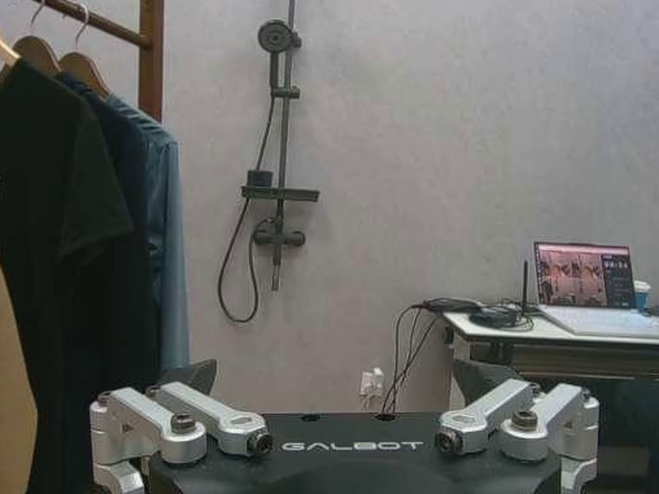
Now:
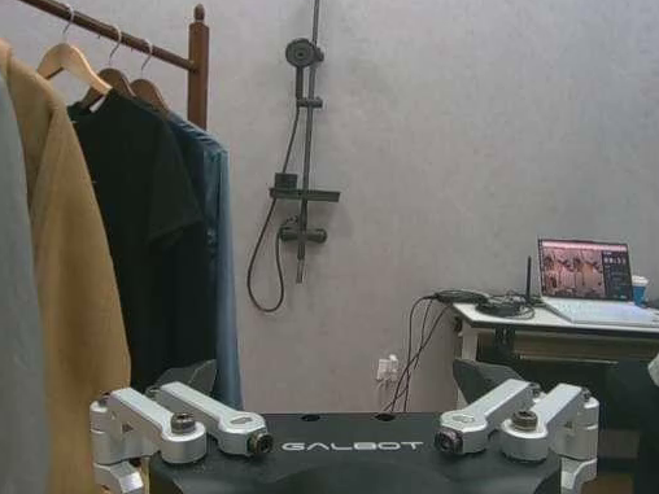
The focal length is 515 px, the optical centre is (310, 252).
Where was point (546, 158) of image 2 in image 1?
[541, 155]
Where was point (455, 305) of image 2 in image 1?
[447, 315]
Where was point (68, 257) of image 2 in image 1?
out of view
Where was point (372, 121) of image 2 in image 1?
[355, 113]
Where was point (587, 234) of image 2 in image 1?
[585, 236]
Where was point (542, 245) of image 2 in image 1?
[539, 249]
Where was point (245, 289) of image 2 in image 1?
[216, 298]
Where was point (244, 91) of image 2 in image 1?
[213, 80]
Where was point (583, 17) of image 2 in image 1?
[580, 3]
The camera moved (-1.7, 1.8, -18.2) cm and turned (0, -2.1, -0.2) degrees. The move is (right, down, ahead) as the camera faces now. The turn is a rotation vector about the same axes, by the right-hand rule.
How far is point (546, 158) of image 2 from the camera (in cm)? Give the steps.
In image 1: (541, 155)
Lens distortion: small
Corrected for the turn = (541, 155) rotated by (0, 2.1, 0.2) degrees = (564, 154)
Parallax in x = 564 - 546 = 18 px
Pixels from centre = 564 - 310 = 254 px
Depth = (focal length * move right - pixels from centre * move ahead) / parallax = (515 * (-1.7) - 254 * (-18.2)) / 18 = (-875.5 - (-4622.8)) / 18 = 3747.3 / 18 = 208.2 cm
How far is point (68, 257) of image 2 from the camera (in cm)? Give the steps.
In image 1: out of view, so can't triangulate
Estimated depth ≈ 66.1 cm
